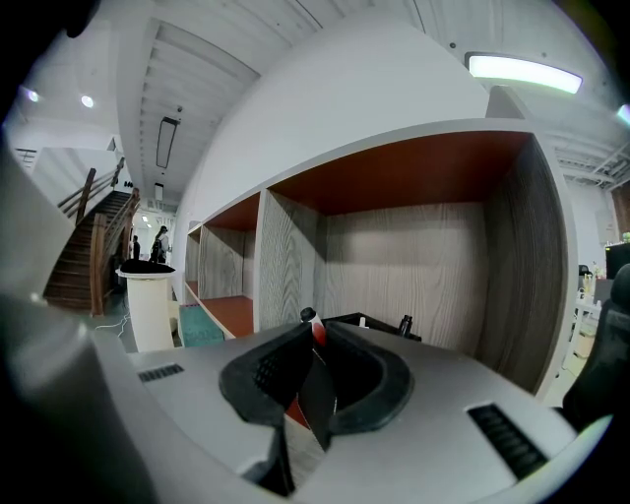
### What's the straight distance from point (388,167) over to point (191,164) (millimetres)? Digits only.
3502

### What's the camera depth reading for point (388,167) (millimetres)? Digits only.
113

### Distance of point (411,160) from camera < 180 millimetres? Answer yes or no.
Yes.

